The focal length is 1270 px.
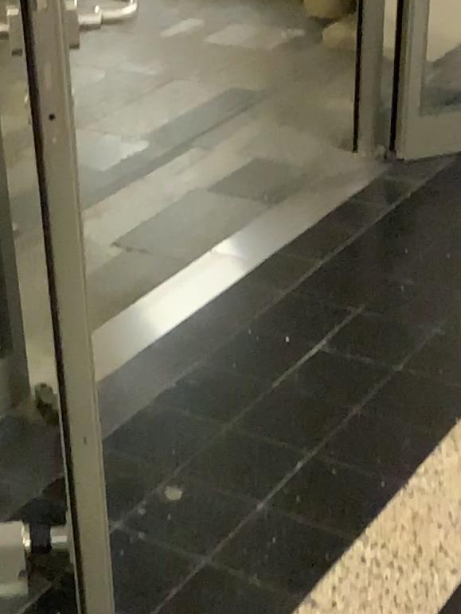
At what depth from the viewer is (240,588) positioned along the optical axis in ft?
7.40

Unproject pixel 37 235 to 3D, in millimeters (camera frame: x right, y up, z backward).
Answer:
(-265, 97, -1732)

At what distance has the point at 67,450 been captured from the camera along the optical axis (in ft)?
7.17

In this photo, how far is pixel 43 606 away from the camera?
2.21 metres

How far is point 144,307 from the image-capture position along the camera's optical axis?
3.20m

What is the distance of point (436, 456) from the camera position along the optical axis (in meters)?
2.60

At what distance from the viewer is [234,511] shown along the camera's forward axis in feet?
8.07

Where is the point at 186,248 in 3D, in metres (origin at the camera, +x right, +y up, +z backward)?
(-0.12, 0.16, -3.53)

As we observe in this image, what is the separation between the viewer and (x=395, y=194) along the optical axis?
3.82 m

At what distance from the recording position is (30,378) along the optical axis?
275 centimetres

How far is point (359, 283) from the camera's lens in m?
3.31
